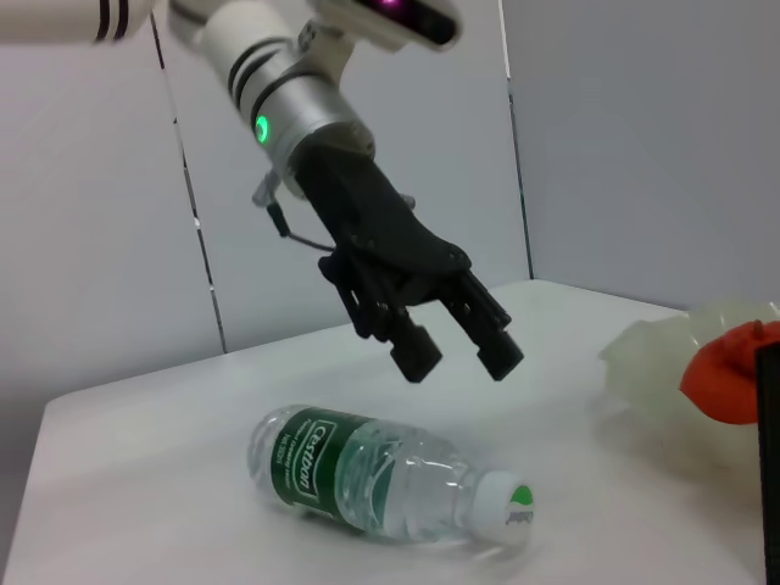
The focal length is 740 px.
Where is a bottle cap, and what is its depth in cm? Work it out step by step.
Position in the image: (502, 508)
Edges: (495, 543), (511, 474)
Span in the image = √((511 - 495)² + (543 - 474)²) = 71 px
Real span ≈ 3.3 cm
Distance = focal length × real span / span in the image = 740 × 3.3 / 71 = 34.4 cm
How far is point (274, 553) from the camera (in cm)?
40.9
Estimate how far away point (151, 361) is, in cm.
84.7
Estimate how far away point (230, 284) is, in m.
0.863
